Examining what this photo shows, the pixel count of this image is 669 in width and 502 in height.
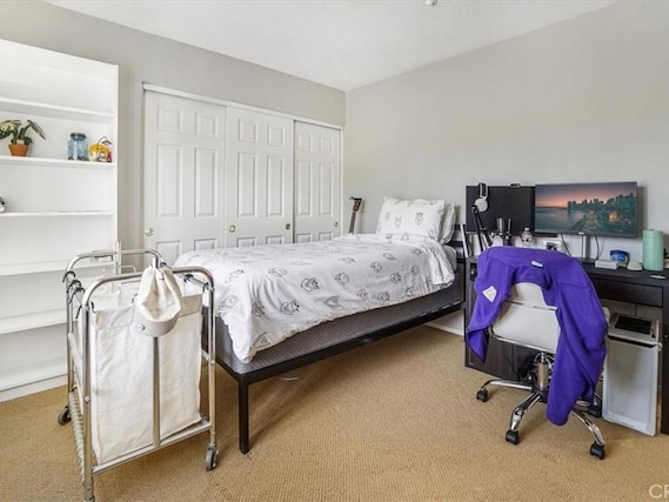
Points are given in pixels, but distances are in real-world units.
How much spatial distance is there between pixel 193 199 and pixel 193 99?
86 cm

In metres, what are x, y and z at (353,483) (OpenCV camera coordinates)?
(0.08, 1.00, 1.64)

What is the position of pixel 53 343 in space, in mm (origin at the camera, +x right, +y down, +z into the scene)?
(-1977, 655, 2746)

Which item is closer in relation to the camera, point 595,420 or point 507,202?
point 595,420

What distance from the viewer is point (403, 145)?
3.93 metres

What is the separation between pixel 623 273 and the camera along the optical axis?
213 centimetres

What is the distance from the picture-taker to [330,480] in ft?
5.45

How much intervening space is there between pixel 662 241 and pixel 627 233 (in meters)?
0.19

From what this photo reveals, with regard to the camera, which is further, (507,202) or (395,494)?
(507,202)

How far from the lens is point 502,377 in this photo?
2651 mm

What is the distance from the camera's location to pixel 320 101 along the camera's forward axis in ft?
14.0

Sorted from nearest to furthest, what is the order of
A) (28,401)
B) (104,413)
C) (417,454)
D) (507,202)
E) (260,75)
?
(104,413) → (417,454) → (28,401) → (507,202) → (260,75)

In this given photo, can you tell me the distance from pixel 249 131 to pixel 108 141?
4.19ft

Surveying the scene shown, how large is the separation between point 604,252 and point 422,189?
167 centimetres

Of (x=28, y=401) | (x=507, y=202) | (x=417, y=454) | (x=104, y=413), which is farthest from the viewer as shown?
(x=507, y=202)

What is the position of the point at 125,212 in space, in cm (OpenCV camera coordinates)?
(-163, -30, 303)

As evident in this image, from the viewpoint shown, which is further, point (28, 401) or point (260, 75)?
point (260, 75)

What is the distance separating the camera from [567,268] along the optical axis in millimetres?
1713

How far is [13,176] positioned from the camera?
2546 mm

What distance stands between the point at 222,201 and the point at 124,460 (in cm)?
242

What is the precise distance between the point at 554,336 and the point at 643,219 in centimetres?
127

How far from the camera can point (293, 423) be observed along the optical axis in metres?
2.11

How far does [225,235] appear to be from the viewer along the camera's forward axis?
3.61 metres
